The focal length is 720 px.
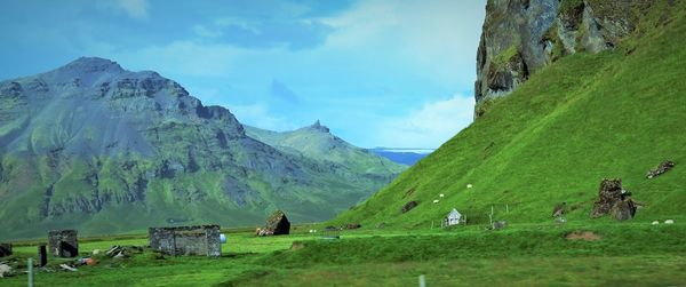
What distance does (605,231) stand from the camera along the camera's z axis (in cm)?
6550

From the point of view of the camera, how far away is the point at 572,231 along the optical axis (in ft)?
219

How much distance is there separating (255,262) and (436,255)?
18939 millimetres

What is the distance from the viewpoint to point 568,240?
65375 mm

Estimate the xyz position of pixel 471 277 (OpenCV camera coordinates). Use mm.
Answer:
(9177, 9545, 51156)

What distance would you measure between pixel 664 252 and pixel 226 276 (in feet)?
118

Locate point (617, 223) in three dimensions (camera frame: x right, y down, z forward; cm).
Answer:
(3011, 876, 7850)

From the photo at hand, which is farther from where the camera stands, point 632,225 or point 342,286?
point 632,225

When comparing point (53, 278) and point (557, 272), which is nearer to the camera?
point (557, 272)

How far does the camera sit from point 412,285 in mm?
48688

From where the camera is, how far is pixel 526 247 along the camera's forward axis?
6556 centimetres

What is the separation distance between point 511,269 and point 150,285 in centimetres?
2811

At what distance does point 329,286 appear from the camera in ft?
168

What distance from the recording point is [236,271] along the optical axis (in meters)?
64.4

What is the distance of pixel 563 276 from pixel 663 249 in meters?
15.7

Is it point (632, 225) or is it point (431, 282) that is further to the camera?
point (632, 225)

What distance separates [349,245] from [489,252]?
48.3 feet

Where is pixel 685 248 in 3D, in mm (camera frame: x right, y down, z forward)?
(27895, 8569, 58406)

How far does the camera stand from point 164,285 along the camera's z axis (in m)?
56.2

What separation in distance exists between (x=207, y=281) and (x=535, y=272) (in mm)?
25305

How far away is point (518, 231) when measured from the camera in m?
70.3
